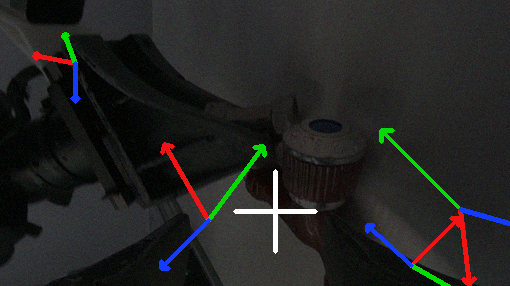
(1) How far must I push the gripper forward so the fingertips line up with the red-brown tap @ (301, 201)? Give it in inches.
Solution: 0.5in
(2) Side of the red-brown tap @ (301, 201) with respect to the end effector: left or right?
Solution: right
